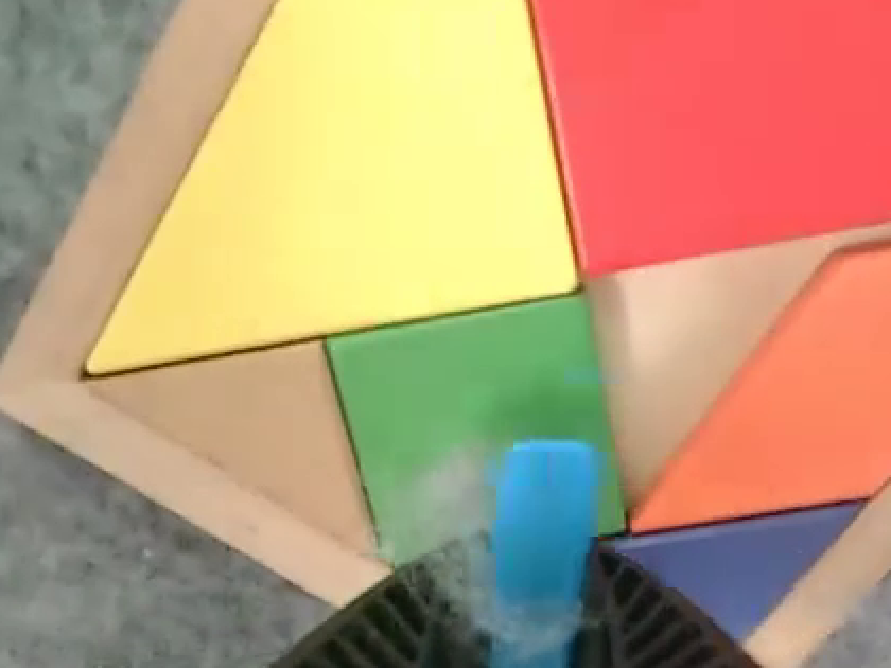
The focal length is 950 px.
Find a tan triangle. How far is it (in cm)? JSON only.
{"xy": [255, 412], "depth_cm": 13.4}
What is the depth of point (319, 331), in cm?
13.0
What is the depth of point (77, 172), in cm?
13.3
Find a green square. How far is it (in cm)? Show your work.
Pixel: (440, 395)
Edge pixels: (358, 454), (605, 412)
Size in the image = √((605 - 358)² + (454 - 412)²) = 251 px
Physical size ≈ 3.5 cm
Distance from the camera = focal length · physical size / size in the image = 950 · 3.5 / 251 = 13.2 cm
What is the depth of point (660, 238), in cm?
12.5
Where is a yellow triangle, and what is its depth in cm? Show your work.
Pixel: (374, 179)
Edge pixels: (276, 5), (333, 331)
Size in the image = √((333 - 276)² + (331 - 5)²) = 331 px
Physical size ≈ 4.1 cm
Distance from the camera = focal length · physical size / size in the image = 950 · 4.1 / 331 = 11.8 cm
